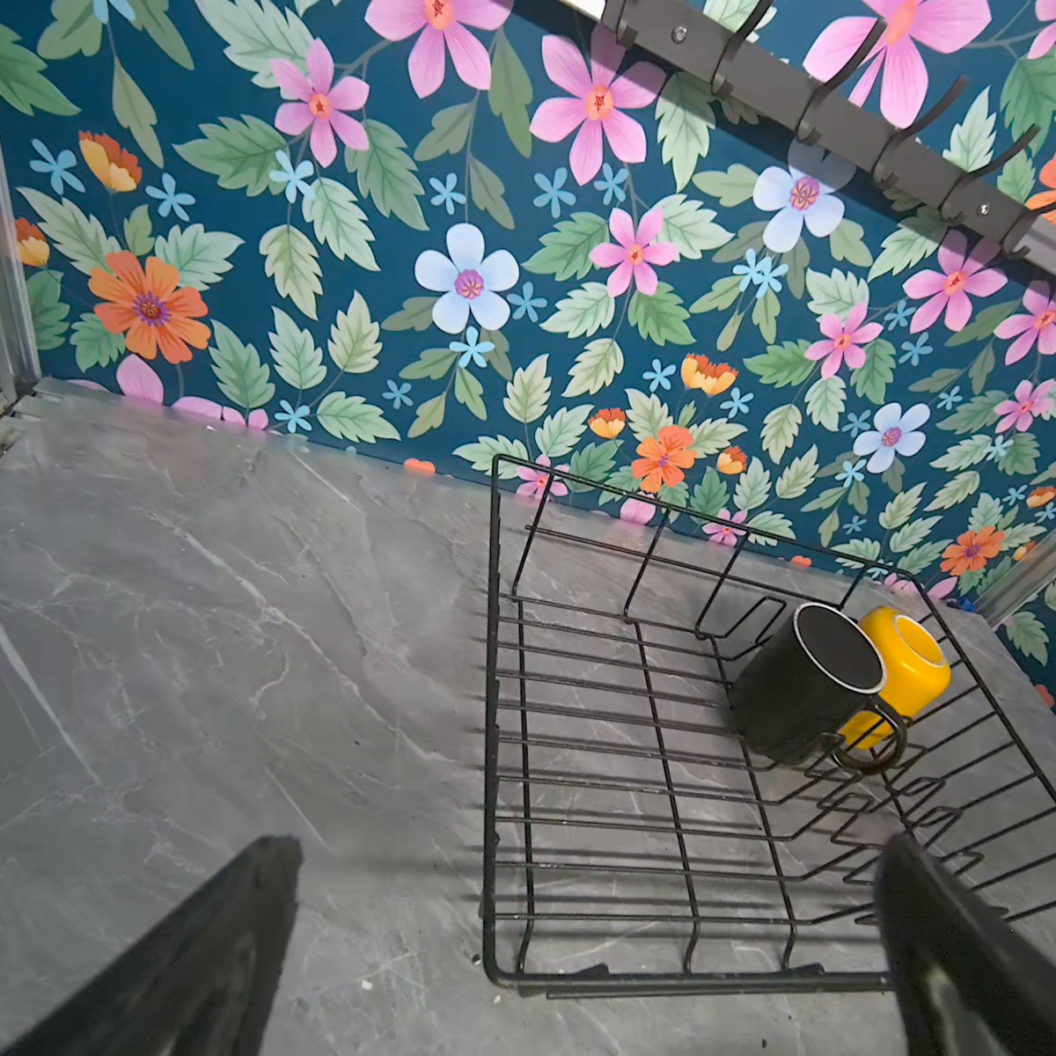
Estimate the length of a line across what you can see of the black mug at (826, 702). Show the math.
Real size ≈ 11.3 cm
Edges: (775, 759), (876, 649)
Size in the image = sqrt((876 - 775)^2 + (759 - 649)^2) = 149 px
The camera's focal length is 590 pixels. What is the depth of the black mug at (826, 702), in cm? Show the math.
Depth = focal length * real size / size in the image = 590 * 11.3 / 149 = 44.7 cm
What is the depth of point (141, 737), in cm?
34.2
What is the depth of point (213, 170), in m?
0.445
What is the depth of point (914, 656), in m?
0.475
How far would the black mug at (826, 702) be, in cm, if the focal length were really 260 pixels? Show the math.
Depth = focal length * real size / size in the image = 260 * 11.3 / 149 = 19.7 cm
